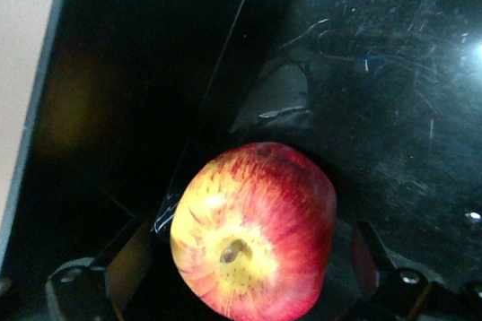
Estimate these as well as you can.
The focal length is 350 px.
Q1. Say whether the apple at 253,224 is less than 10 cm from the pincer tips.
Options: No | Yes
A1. Yes

